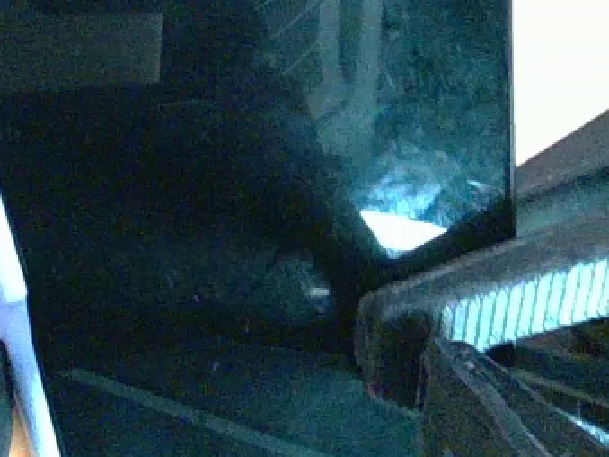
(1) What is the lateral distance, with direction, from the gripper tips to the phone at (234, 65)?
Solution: 0.2 centimetres to the right
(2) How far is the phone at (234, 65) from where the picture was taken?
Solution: around 8.9 centimetres
